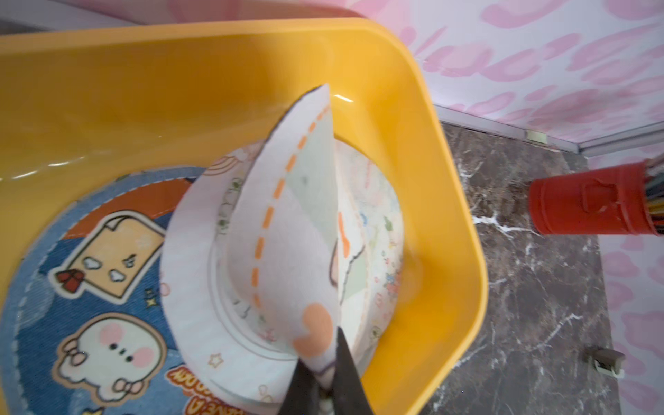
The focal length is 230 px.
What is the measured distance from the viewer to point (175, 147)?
0.166m

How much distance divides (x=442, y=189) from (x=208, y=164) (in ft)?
0.638

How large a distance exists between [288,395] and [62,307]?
0.512 feet

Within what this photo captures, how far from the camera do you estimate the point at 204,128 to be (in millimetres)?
174

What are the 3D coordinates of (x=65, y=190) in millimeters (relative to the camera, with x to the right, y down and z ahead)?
(-157, -9, 139)

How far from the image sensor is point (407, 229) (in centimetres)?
24.6

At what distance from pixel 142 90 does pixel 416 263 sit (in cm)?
25.8

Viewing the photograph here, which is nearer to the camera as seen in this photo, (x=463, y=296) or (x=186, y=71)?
(x=186, y=71)

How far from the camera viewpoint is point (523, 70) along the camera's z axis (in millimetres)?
277

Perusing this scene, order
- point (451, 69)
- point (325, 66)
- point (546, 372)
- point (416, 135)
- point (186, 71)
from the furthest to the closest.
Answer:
point (546, 372), point (451, 69), point (416, 135), point (325, 66), point (186, 71)

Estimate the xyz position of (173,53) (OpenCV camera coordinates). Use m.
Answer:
(-0.079, -0.074, 0.120)

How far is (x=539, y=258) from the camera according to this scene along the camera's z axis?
388 mm

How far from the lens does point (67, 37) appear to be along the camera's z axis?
0.316 feet

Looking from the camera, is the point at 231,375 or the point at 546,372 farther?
the point at 546,372

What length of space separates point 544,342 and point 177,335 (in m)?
0.509

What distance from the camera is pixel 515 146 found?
15.32 inches

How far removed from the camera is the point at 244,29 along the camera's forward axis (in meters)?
0.130
